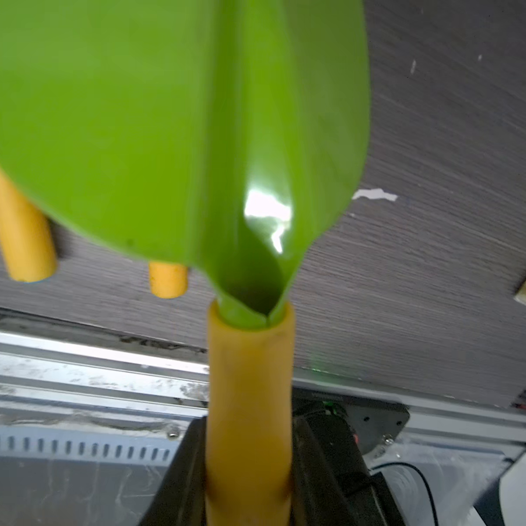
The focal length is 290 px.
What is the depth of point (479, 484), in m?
0.383
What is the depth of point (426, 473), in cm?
35.9
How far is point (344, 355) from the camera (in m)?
0.263
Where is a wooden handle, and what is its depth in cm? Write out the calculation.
Location: (261, 470)
Endpoints: (208, 413), (291, 414)
Size in pixels = √((291 − 208)² + (414 − 413)²) = 83 px
True size ≈ 1.9 cm
Depth = focal length × true size / size in pixels = 290 × 1.9 / 83 = 6.6 cm
